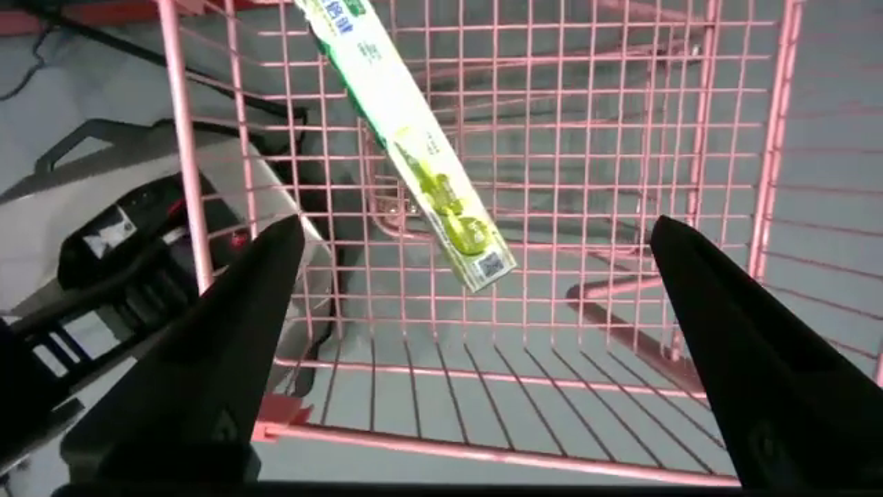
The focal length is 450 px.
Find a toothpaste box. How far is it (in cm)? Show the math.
Position in the image: (353, 40)
Endpoints: (383, 147), (434, 118)
Size in pixels = √((434 − 383)² + (147 − 118)²) = 59 px
Actual size ≈ 3.8 cm
Depth = focal length × actual size / size in pixels = 450 × 3.8 / 59 = 29.0 cm
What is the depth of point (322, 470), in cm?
113.6
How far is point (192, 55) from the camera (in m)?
0.894
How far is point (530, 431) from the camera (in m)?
1.082
